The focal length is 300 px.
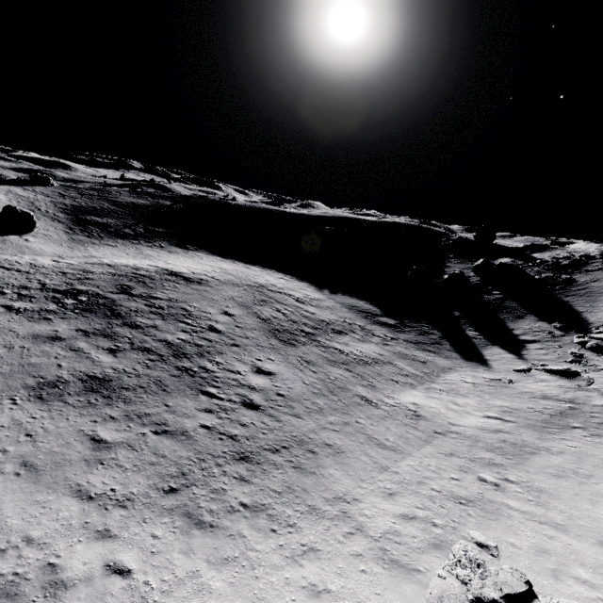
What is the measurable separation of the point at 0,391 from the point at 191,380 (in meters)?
7.57

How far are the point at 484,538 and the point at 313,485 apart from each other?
5649 mm

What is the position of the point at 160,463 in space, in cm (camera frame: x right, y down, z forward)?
(-511, 586, 1094)

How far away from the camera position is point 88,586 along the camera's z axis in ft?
23.5

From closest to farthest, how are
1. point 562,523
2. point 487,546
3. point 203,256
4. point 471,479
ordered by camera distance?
point 487,546, point 562,523, point 471,479, point 203,256

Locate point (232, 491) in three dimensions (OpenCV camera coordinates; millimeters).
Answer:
(-2383, 6533, 10375)

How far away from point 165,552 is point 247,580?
2362 mm

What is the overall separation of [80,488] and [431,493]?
12078 mm

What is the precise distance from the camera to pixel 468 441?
14602 mm

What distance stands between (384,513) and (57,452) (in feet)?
37.9

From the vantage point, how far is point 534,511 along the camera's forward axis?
10594mm

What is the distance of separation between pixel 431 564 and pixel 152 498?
28.2 feet

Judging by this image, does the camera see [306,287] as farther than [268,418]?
Yes

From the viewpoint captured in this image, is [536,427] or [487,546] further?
[536,427]

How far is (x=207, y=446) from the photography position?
12.1 meters

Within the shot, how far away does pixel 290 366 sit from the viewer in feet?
62.7

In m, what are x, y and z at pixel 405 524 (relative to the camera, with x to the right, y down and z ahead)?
(3.43, 7.33, 9.92)

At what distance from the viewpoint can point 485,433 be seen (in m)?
15.2

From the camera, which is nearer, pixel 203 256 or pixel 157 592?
pixel 157 592

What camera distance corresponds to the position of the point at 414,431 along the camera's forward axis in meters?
15.2

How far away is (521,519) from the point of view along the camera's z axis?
404 inches

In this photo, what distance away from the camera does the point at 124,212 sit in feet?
167

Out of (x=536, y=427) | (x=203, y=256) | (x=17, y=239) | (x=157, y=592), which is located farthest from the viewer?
(x=203, y=256)
